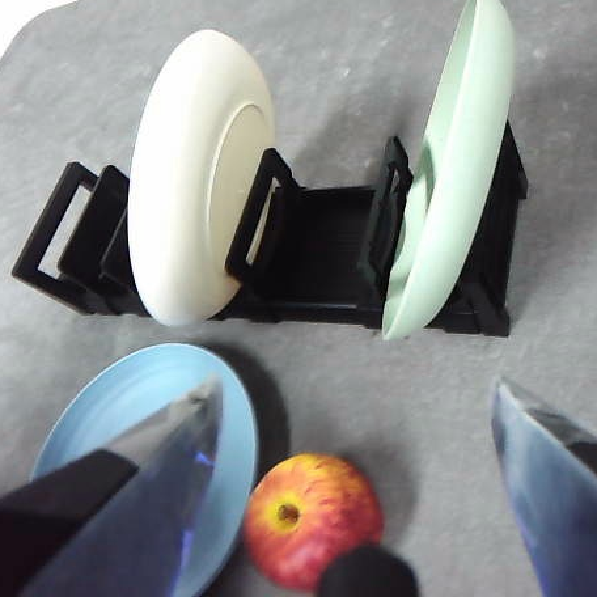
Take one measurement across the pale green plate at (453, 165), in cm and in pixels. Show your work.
Actual size ≈ 16.4 cm
Opposite edges: (408, 336), (501, 3)
Apparent size = sqrt((501 - 408)^2 + (336 - 3)^2) = 346 px
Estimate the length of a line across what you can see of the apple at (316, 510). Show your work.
Actual size ≈ 7.2 cm
Opposite edges: (251, 558), (363, 476)
Apparent size = sqrt((363 - 251)^2 + (558 - 476)^2) = 139 px
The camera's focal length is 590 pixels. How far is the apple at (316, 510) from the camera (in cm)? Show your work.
Distance from the camera = focal length * actual size / apparent size = 590 * 7.2 / 139 = 30.6 cm
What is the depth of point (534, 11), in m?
0.496
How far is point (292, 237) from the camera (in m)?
0.475
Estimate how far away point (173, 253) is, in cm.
33.3
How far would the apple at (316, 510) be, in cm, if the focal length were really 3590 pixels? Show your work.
Distance from the camera = focal length * actual size / apparent size = 3590 * 7.2 / 139 = 186.0 cm
